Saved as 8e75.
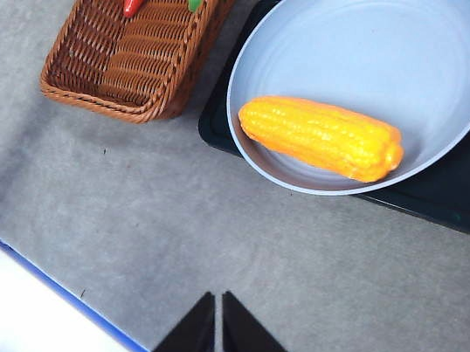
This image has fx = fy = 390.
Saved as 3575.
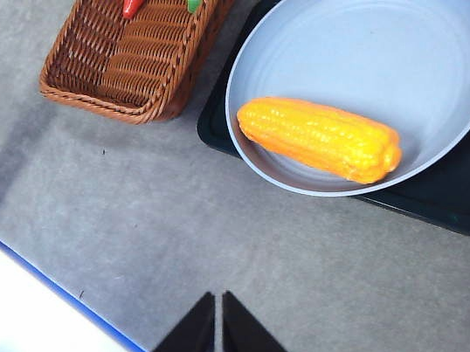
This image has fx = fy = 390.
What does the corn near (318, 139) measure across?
Best guess: 1.8 inches.

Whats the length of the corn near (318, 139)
close to 5.3 inches

